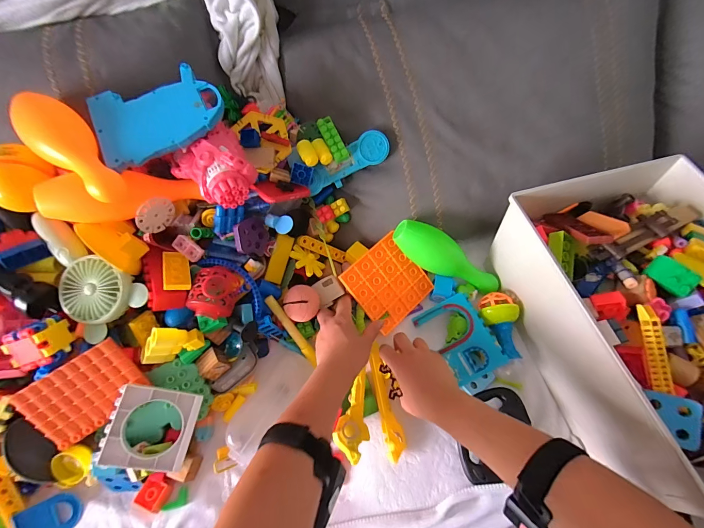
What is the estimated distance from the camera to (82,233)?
0.42 meters

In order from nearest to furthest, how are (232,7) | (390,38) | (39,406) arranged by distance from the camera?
(39,406), (232,7), (390,38)

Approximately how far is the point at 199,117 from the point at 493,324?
505 millimetres

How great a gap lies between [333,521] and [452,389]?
0.826ft

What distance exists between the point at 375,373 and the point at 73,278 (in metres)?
0.43

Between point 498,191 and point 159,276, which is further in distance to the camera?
point 498,191

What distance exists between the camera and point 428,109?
0.53 metres

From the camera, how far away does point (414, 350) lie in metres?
0.48

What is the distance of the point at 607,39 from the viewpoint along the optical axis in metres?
0.54

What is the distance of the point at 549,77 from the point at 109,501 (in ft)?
2.94

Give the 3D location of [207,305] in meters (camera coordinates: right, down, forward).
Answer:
(-0.190, 0.055, 0.439)

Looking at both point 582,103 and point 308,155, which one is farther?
point 582,103

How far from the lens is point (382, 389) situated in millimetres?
502

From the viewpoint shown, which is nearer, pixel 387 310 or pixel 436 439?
pixel 436 439

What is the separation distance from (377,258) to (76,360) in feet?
1.41

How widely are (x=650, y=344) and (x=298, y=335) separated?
46.1 cm

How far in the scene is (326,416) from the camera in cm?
35.7

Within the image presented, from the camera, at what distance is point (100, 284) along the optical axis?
0.43 metres

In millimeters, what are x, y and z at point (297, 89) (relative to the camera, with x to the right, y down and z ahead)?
(-90, -287, 547)

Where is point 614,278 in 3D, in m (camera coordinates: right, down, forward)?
(0.350, 0.019, 0.445)

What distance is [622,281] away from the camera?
43.3cm

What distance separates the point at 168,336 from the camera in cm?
42.9

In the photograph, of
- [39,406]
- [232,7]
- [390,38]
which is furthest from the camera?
[390,38]
